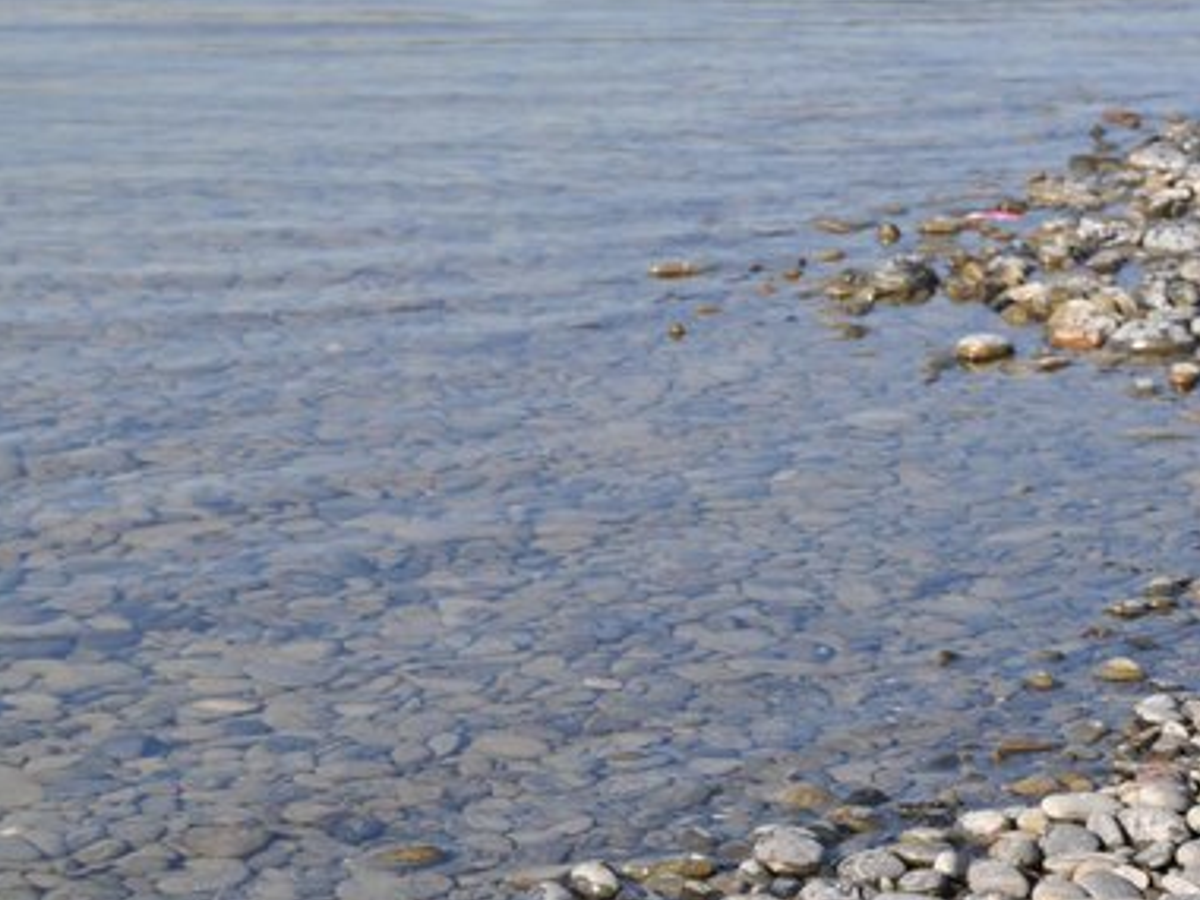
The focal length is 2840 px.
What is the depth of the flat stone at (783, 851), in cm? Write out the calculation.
Opposite edges: (750, 849), (826, 853)
Actual size ≈ 21.5 cm
Size in pixels = √((826 − 750)² + (853 − 849)²) = 76 px
Distance from the camera = focal length × actual size ÷ size in pixels = 2840 × 21.5 ÷ 76 = 803.4 cm
